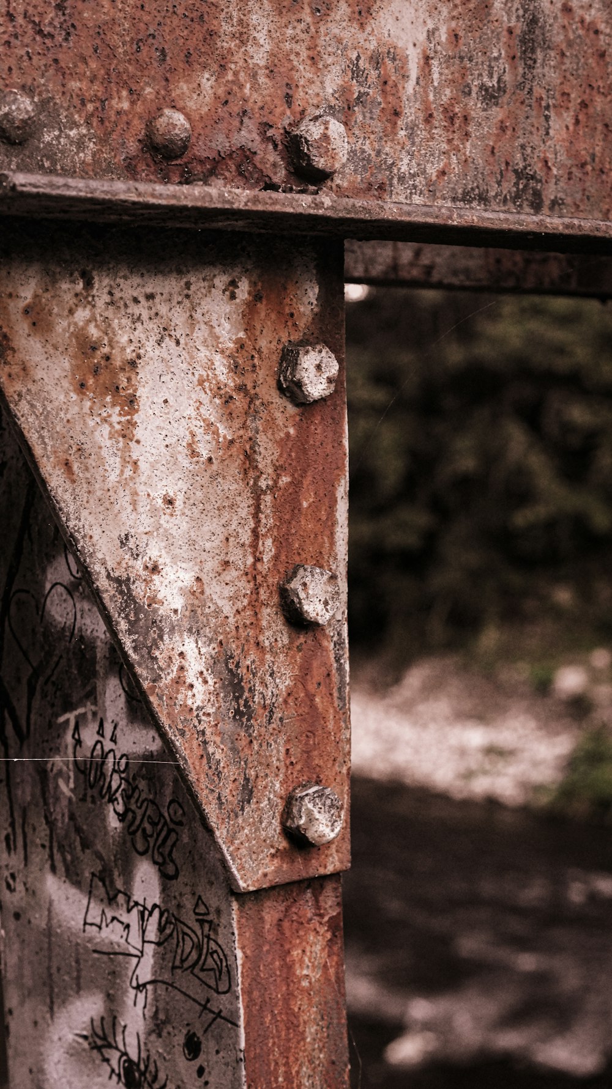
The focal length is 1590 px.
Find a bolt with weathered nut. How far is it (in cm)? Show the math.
Position in the image: (319, 147)
Edges: (312, 180), (325, 114)
Apparent size = sqrt((325 - 312)**2 + (180 - 114)**2) = 67 px
Physical size ~ 3.7 cm
Distance from the camera = focal length * physical size / apparent size = 1590 * 3.7 / 67 = 87.8 cm
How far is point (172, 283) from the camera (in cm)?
87.8
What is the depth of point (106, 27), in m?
0.825
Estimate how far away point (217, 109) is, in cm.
85.2
